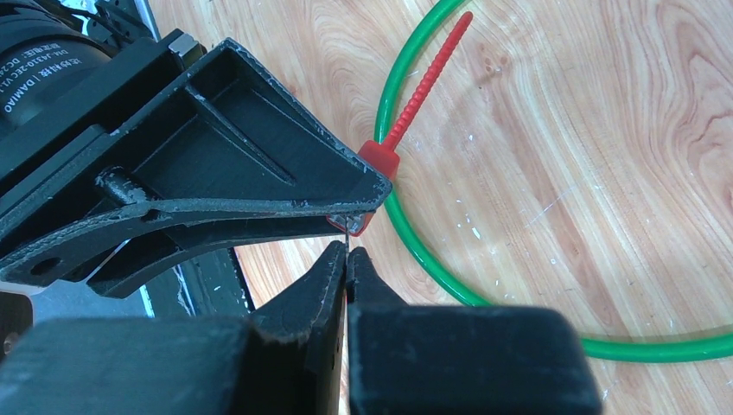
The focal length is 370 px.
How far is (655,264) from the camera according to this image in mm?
232

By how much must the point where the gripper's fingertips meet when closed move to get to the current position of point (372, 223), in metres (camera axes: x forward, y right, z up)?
(0.152, 0.014, 0.003)

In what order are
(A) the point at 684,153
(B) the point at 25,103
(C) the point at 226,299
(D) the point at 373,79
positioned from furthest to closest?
(C) the point at 226,299
(D) the point at 373,79
(A) the point at 684,153
(B) the point at 25,103

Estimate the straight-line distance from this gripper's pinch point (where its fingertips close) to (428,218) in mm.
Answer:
147

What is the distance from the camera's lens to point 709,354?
8.46 inches

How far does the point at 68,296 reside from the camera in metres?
0.442

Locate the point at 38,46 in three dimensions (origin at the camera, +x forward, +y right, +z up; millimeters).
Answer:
(133, -118, 58)

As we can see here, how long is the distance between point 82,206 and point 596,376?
0.977ft

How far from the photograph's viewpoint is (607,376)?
0.792 feet

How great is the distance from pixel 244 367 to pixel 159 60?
0.129 metres

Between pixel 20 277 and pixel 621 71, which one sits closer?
pixel 20 277

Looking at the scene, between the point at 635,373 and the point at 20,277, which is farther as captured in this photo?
the point at 635,373

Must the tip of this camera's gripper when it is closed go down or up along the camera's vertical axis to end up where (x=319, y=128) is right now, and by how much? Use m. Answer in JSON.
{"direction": "up", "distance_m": 0.047}

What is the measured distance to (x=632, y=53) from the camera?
236mm

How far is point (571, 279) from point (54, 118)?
0.284 meters

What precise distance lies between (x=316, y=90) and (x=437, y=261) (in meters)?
0.176

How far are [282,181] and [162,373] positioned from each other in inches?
4.21

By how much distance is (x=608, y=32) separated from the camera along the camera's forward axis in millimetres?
241

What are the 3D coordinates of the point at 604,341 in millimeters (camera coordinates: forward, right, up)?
(236, 156, -88)

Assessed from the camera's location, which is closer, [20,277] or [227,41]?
[20,277]

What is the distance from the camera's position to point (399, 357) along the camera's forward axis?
0.031m

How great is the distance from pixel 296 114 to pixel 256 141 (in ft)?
0.059

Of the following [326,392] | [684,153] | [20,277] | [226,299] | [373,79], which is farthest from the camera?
[226,299]

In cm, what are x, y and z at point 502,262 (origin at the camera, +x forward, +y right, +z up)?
(26.5, 10.0, -4.1)

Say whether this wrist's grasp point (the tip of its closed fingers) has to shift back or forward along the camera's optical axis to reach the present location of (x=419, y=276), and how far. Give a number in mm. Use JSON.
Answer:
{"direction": "forward", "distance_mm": 138}

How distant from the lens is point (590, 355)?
0.781ft

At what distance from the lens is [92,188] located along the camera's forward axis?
0.115 meters
